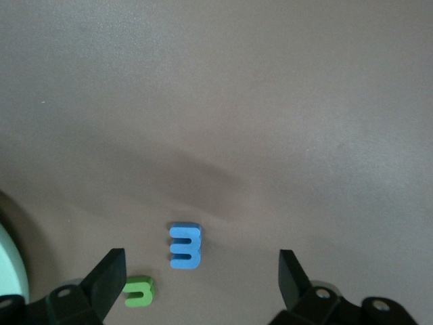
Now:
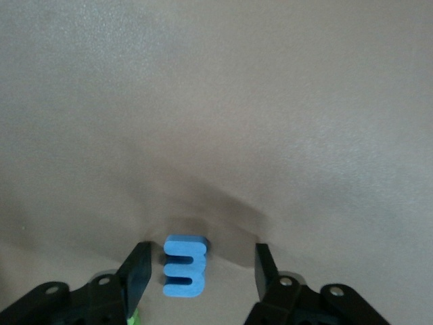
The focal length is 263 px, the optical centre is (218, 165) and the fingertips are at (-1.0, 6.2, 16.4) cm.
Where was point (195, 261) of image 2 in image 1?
[193, 242]
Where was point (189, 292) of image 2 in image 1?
[190, 265]
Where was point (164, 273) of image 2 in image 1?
[171, 251]
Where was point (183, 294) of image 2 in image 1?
[185, 266]
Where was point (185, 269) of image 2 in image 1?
[185, 247]
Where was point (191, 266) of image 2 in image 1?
[190, 245]
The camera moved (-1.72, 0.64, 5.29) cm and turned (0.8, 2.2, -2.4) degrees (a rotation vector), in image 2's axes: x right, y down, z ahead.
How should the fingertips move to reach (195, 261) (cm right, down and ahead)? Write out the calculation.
Match in image 1: (193, 242)
Lens distortion: small
With the camera's turn undone = (193, 242) rotated by (-0.8, -2.2, 2.4) degrees = (179, 245)
Disparity in x = 179 - 195 = -16 px
Pixels from centre = 179 - 218 = -39 px
Depth = (focal length * move right - pixels from centre * move ahead) / disparity = (263 * (-1.72) - (-39) * 5.29) / (-16) = (-452.36 - (-206.31)) / (-16) = -246.05 / (-16) = 15.4 cm
Right of the camera = (x - centre x) * depth / focal length = (195 - 218) * 15.4 / 263 = -1.3 cm
Down from the camera = (y - centre y) * depth / focal length = (261 - 165) * 15.4 / 263 = 5.6 cm
From the fingertips = (right, down, depth) - fingertips = (-1.3, 5.6, 15.4) - (-1.0, 6.2, 16.4) = (-0.3, -0.6, -1.0) cm
Would the fingertips close on that exact spot? yes
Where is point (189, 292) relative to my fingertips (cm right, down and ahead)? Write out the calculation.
Match in image 1: (190, 265)
Lens distortion: small
With the camera's turn undone = (190, 265) rotated by (-0.8, -2.2, 2.4) degrees = (175, 268)
Disparity in y = 268 - 292 = -24 px
Pixels from centre = 268 - 165 = 103 px
Depth = (focal length * move down - pixels from centre * move ahead) / disparity = (263 * 0.64 - 103 * 5.29) / (-24) = (168.32 - 544.87) / (-24) = -376.55 / (-24) = 15.7 cm
Right of the camera = (x - centre x) * depth / focal length = (189 - 218) * 15.7 / 263 = -1.7 cm
Down from the camera = (y - centre y) * depth / focal length = (292 - 165) * 15.7 / 263 = 7.6 cm
From the fingertips = (right, down, depth) - fingertips = (-1.7, 7.6, 15.7) - (-1.0, 6.2, 16.4) = (-0.7, 1.4, -0.7) cm
Would the fingertips close on that exact spot? maybe
